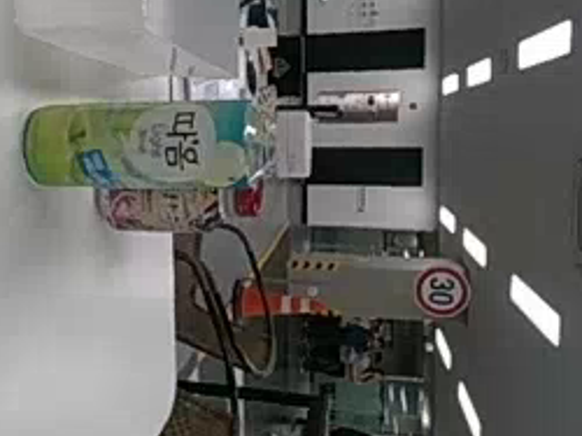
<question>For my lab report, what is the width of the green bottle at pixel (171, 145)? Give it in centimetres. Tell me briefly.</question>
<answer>Width-wise, the green bottle at pixel (171, 145) comes in at 5.2 centimetres.</answer>
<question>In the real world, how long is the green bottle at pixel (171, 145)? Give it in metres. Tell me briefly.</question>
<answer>The length of the green bottle at pixel (171, 145) is about 0.165 metres.</answer>
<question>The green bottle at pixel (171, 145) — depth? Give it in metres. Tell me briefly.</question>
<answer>The camera sees the green bottle at pixel (171, 145) at a depth of 0.303 metres.</answer>
